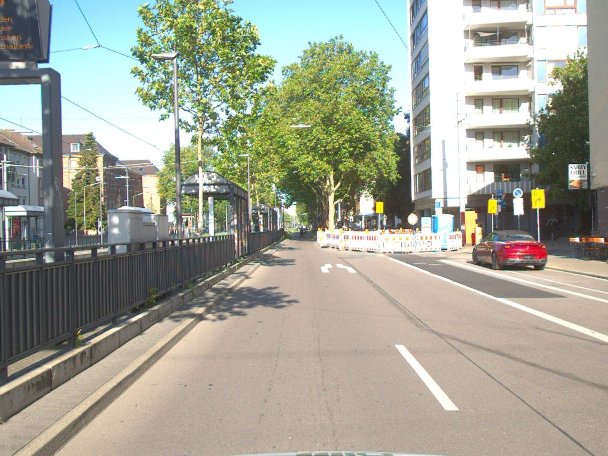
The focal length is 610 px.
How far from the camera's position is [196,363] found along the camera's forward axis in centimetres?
696

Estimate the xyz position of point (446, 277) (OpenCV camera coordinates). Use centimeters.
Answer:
(434, 144, 1864)

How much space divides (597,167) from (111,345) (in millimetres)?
25284

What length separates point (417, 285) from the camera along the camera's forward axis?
1628cm

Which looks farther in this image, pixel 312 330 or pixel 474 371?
pixel 312 330

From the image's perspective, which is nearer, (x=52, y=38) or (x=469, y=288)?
(x=52, y=38)

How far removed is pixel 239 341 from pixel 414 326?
2.80m

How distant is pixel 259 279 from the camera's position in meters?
17.9

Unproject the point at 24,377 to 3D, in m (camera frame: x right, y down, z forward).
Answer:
(-2.24, 1.14, 4.94)

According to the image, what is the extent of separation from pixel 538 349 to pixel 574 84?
121 feet

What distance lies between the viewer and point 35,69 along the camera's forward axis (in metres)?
6.23

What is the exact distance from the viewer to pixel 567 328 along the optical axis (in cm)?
933

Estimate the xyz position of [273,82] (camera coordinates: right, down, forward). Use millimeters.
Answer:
(-776, -3501, 15489)

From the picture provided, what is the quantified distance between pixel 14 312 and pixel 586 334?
756 centimetres

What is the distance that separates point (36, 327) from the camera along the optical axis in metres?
5.37

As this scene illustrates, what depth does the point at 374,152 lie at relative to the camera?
6140cm

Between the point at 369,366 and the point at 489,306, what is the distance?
5865 millimetres

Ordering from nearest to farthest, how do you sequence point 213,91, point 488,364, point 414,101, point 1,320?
point 1,320 → point 488,364 → point 213,91 → point 414,101

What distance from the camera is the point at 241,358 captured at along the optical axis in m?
7.30

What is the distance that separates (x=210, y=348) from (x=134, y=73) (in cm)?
942

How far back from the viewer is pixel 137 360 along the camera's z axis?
21.6 ft

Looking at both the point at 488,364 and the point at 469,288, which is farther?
the point at 469,288

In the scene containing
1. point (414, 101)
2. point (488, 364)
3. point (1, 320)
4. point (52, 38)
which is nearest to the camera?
point (1, 320)
